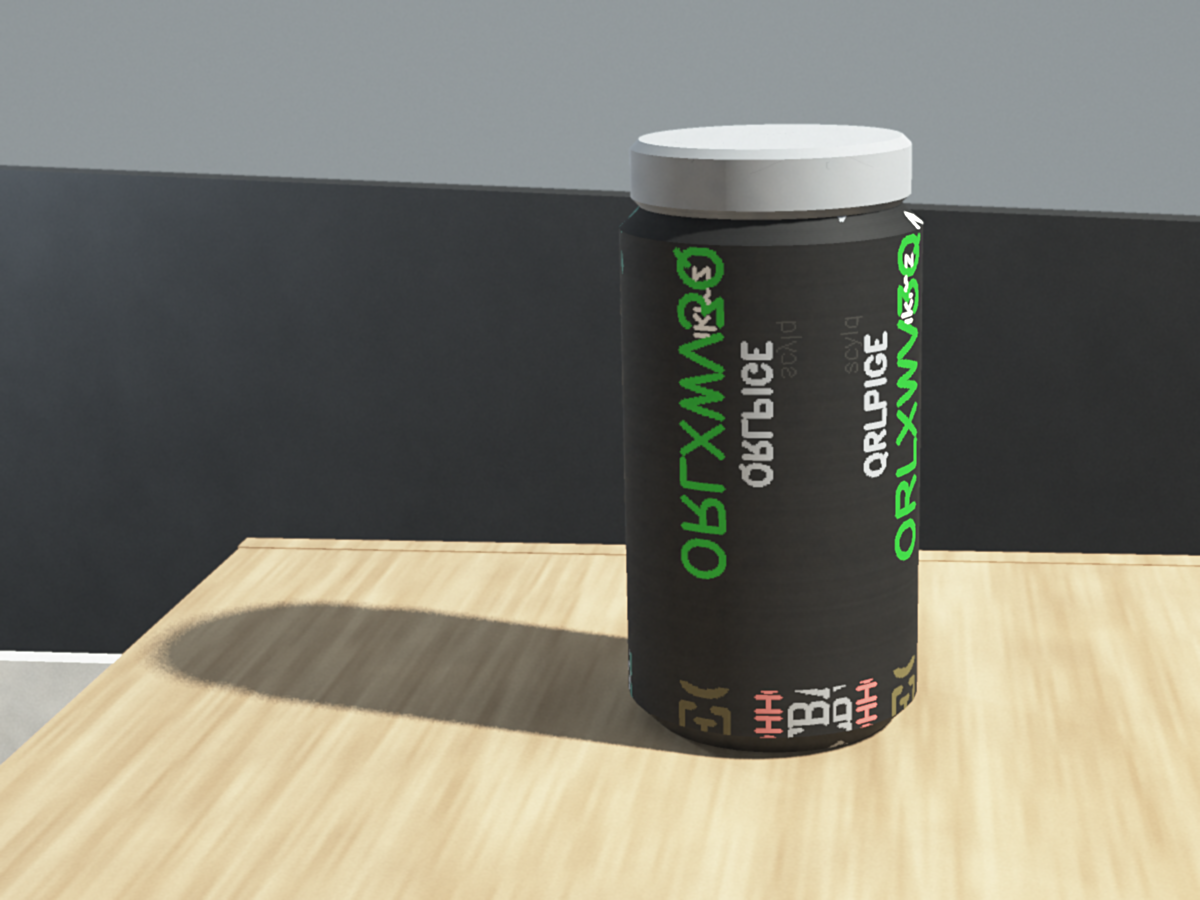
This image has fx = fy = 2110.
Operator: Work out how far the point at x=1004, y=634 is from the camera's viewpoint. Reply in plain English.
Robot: Depth: 0.560 m.
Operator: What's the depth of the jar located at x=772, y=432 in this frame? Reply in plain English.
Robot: 0.459 m, roughly.
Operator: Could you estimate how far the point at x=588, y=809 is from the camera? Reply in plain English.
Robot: The depth is 0.454 m.
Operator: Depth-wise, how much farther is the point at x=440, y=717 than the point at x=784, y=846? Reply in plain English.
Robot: By about 0.077 m.
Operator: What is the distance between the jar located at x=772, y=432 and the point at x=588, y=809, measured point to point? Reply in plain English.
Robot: Roughly 0.091 m.
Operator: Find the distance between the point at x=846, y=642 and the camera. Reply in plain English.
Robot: I'd estimate 0.473 m.
